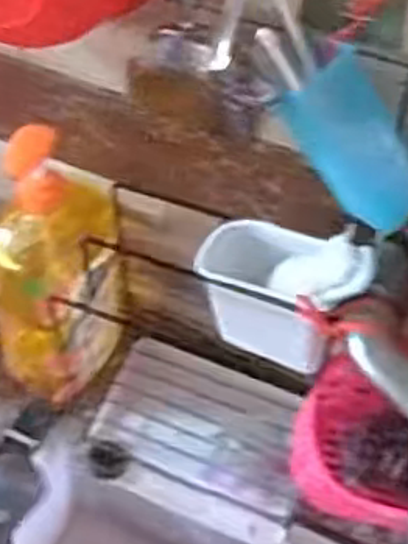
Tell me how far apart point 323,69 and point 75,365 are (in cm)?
41.2

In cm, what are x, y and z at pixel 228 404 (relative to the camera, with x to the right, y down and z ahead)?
(2.1, 11.6, 87.1)

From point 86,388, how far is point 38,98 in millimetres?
300

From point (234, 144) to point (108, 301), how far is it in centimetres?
22.7

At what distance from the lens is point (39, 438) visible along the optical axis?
921 millimetres

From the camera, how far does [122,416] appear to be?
89.2 centimetres

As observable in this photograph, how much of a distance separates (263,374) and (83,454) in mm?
181

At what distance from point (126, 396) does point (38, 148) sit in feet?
0.90

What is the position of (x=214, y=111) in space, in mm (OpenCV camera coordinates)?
(8, -120, 704)

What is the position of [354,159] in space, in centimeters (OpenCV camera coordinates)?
(9.6, -7.3, 61.1)

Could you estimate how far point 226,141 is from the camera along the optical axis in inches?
28.26

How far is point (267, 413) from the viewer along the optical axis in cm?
85.9

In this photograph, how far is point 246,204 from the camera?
76.7cm

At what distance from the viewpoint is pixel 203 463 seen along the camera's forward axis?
2.847 ft

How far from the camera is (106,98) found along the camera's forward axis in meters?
0.73

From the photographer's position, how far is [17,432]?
2.998ft

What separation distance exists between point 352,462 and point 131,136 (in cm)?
32.4

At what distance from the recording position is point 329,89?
576 millimetres
